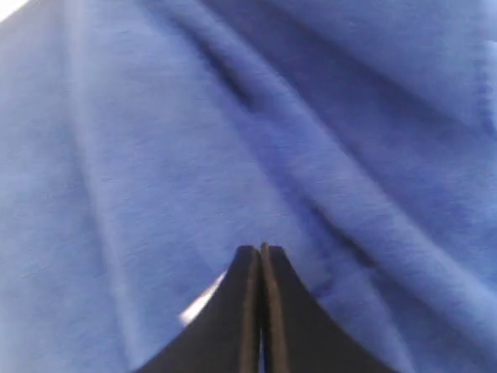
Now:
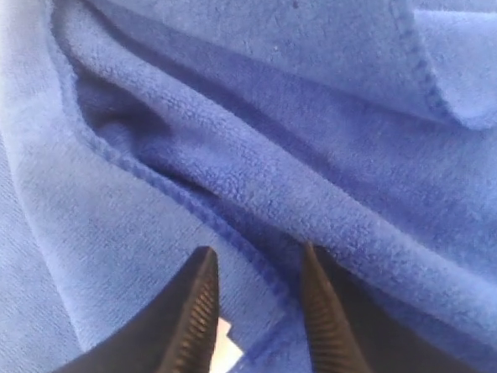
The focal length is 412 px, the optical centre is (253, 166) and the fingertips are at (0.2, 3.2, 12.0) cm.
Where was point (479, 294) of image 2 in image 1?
[468, 289]
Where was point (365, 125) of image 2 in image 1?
[398, 122]
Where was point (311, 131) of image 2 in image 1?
[349, 118]
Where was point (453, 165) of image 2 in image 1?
[464, 173]
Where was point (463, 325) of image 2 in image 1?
[452, 314]
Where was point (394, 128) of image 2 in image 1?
[421, 130]
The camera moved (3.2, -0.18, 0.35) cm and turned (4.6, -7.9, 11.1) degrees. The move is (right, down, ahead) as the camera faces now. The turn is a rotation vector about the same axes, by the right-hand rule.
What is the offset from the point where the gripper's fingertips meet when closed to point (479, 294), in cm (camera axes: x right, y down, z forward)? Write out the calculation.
In image 1: (468, 289)
Lens distortion: small
With the camera's turn undone = (468, 289) rotated by (-4.6, 7.9, -11.1) degrees = (579, 284)
Parallax in x = 579 − 479 = 100 px
Pixels from centre = 579 − 253 = 326 px
Depth = (focal length × move right − pixels from centre × move ahead) / parallax = (412 × 3.2 − 326 × 0.35) / 100 = (1318.4 − 114.1) / 100 = 1204.3 / 100 = 12.0 cm
Right of the camera = (x − centre x) × depth / focal length = (479 − 253) × 12.0 / 412 = 6.6 cm
Down from the camera = (y − centre y) × depth / focal length = (294 − 166) × 12.0 / 412 = 3.7 cm
Offset = (right, down, depth) − fingertips = (6.6, 3.7, 12.0) − (0.2, 3.2, 12.0) = (6.4, 0.5, 0.0) cm
Would closing now pinch that exact spot? no
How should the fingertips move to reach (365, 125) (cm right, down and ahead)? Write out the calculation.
In image 1: (398, 122)
Lens distortion: small
With the camera's turn undone = (398, 122) rotated by (-4.6, 7.9, -11.1) degrees = (455, 119)
Parallax in x = 455 − 365 = 90 px
Pixels from centre = 455 − 253 = 202 px
Depth = (focal length × move right − pixels from centre × move ahead) / parallax = (412 × 3.2 − 202 × 0.35) / 90 = (1318.4 − 70.7) / 90 = 1247.7 / 90 = 13.9 cm
Right of the camera = (x − centre x) × depth / focal length = (365 − 253) × 13.9 / 412 = 3.8 cm
Down from the camera = (y − centre y) × depth / focal length = (125 − 166) × 13.9 / 412 = -1.4 cm
Offset = (right, down, depth) − fingertips = (3.8, -1.4, 13.9) − (0.2, 3.2, 12.0) = (3.6, -4.6, 1.9) cm
Would closing now pinch that exact spot? no
